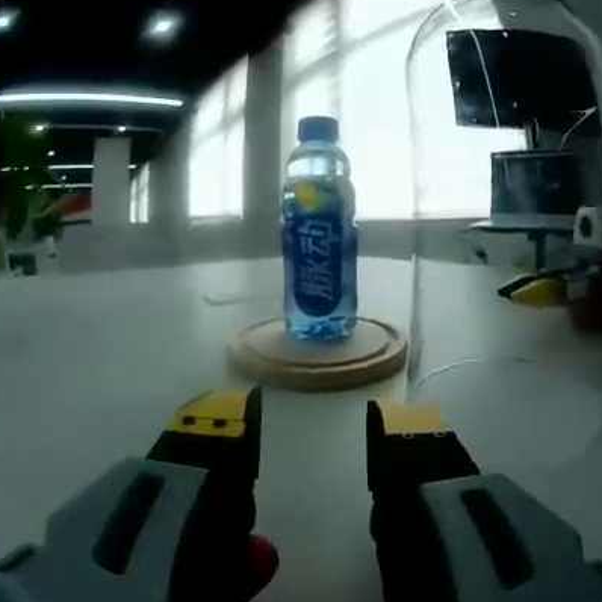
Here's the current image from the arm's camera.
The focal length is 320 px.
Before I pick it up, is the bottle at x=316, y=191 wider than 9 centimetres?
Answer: No.
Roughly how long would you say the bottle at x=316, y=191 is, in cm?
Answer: 21.2 centimetres.
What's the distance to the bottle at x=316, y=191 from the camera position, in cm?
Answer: 27.7 centimetres.
